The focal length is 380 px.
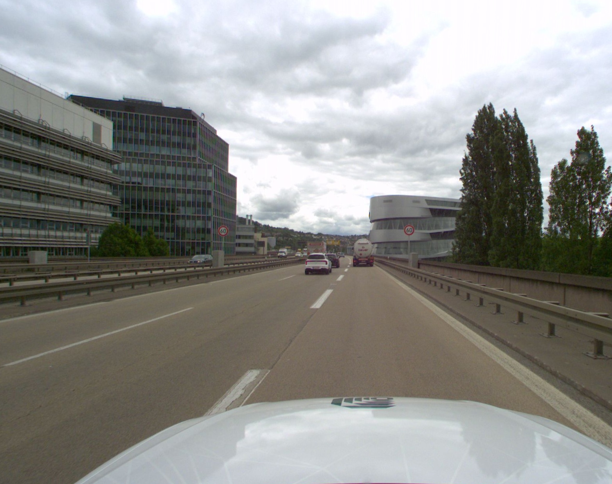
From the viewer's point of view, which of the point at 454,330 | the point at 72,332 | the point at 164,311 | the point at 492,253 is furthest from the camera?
the point at 492,253

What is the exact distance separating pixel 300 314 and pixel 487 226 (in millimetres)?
39213

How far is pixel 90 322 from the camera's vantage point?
9.65 meters

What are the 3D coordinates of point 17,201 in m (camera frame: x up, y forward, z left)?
(5.73, 63.06, 42.01)

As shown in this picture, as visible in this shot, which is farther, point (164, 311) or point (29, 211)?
point (29, 211)

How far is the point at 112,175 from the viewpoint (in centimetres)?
8074

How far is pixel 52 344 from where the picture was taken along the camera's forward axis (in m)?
7.26

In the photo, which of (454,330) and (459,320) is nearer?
(454,330)

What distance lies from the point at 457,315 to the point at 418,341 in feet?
10.3

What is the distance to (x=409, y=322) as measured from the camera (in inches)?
328

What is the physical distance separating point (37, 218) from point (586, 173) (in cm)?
7265

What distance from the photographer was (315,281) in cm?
2261

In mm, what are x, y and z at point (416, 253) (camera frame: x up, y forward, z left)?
(-890, 27099, -8319)

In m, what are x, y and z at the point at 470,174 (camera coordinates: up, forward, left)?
(8.20, 44.70, -20.43)

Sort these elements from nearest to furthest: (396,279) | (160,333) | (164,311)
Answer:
(160,333)
(164,311)
(396,279)

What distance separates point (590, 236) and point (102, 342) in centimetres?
2929

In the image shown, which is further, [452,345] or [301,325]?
[301,325]

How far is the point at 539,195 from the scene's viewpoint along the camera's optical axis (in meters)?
32.9

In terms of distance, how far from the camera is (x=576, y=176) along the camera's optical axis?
24.5 metres

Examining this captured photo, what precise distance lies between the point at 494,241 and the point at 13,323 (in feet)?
117

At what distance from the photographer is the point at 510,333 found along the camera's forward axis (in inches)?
254

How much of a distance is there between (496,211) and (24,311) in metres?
36.8

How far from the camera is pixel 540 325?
275 inches
